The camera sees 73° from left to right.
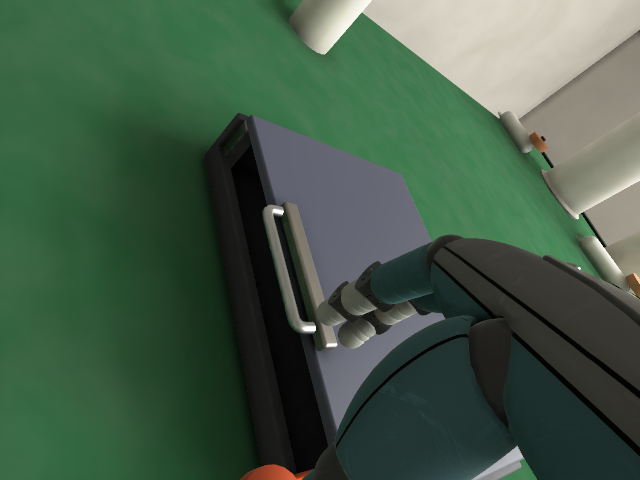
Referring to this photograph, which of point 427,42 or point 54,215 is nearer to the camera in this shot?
point 54,215

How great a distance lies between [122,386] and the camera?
20.2 cm

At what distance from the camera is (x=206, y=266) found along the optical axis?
0.273 meters

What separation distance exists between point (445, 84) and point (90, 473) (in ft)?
3.520

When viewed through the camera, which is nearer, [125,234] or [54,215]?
[54,215]

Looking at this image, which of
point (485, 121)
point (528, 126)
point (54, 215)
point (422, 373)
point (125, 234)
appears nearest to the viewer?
point (422, 373)

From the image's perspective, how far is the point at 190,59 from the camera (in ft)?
1.253

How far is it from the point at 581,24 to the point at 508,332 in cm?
287.1

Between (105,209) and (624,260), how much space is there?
1.270 m

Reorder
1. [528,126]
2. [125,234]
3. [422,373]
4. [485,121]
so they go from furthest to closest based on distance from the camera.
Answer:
[528,126]
[485,121]
[125,234]
[422,373]

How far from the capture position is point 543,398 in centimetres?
6.0

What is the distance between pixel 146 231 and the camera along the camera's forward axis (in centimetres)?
25.7

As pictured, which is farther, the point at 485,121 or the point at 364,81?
the point at 485,121

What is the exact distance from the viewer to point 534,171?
123.8 centimetres

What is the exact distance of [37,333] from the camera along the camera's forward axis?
0.625ft

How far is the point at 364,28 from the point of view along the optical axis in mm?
827

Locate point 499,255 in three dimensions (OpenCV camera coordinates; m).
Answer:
(0.038, 0.003, 0.093)

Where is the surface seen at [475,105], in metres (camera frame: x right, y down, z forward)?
(0.420, -0.363, 1.170)

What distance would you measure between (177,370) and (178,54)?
0.908 ft

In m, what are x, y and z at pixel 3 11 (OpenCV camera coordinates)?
(-0.199, -0.144, 0.272)

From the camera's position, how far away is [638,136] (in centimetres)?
111.0

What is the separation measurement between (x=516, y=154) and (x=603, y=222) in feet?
5.447

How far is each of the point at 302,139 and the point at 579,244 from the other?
3.320 feet
